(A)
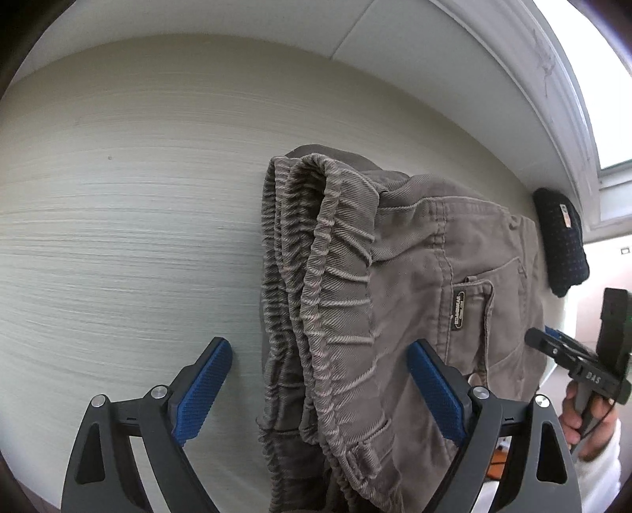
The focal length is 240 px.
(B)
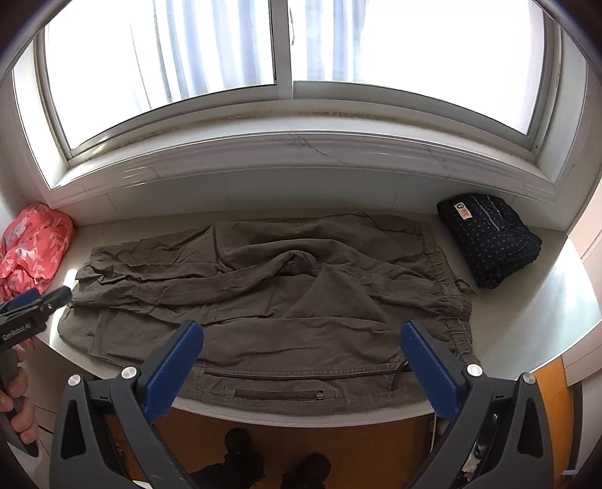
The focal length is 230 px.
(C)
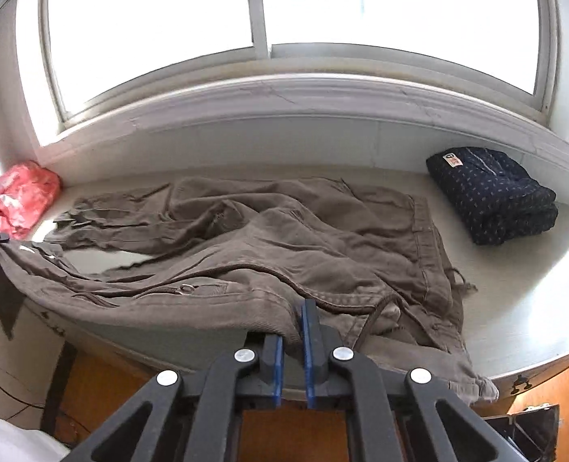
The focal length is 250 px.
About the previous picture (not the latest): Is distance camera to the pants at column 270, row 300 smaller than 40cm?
Yes
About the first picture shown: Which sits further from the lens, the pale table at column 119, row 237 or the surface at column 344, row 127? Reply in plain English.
The farther one is the surface at column 344, row 127.
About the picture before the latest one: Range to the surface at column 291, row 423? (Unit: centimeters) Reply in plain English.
22.5cm from the camera.
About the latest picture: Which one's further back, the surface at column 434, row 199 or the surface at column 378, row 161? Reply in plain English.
The surface at column 378, row 161 is further.
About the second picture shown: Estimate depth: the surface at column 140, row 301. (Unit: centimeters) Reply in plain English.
32.1cm from the camera.
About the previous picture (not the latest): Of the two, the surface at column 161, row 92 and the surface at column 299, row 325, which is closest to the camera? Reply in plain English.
That's the surface at column 299, row 325.
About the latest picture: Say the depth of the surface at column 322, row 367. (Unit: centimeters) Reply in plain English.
Roughly 7.0cm.
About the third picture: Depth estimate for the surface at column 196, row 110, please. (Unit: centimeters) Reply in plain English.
It's 45.9cm away.
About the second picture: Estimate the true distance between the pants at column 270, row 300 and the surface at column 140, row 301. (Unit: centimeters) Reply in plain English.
I get 23.3cm.
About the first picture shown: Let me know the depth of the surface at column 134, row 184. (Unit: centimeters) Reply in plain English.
11.8cm, roughly.
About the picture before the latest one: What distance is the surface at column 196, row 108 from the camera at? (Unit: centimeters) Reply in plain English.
About 40.3cm.
